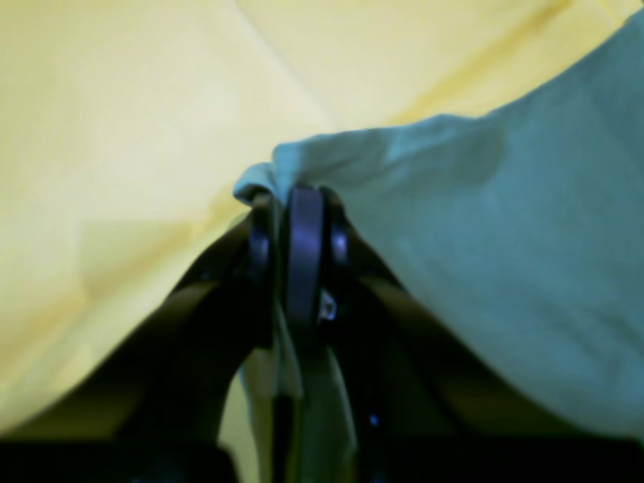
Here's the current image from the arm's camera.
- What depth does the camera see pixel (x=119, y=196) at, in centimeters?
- About 16 cm.
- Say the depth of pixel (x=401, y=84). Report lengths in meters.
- About 0.22 m.
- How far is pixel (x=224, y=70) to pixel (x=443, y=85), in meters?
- About 0.13 m.
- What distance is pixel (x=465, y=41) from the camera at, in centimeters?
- About 24 cm.
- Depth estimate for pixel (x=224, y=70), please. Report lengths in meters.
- About 0.19 m.
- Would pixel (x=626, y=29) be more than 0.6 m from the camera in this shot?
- No.
